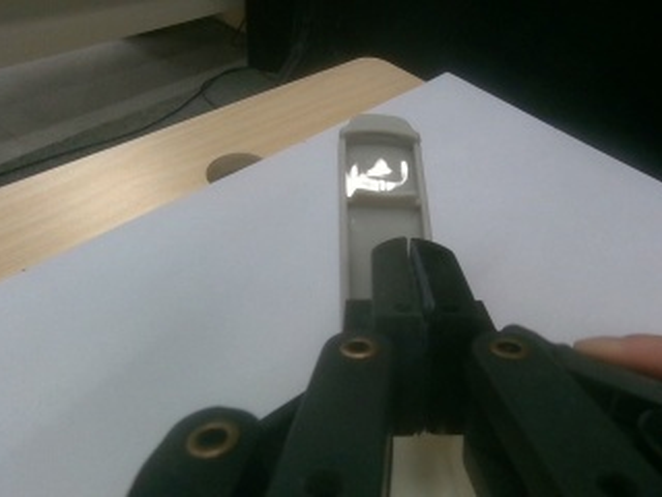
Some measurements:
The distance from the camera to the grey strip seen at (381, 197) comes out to 18.0 centimetres.
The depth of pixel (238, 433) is 6.3 centimetres.
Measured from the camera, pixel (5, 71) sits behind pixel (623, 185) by 131.2 centimetres.
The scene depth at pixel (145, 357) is 22.5 centimetres.
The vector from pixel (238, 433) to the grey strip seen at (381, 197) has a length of 13.0 centimetres.
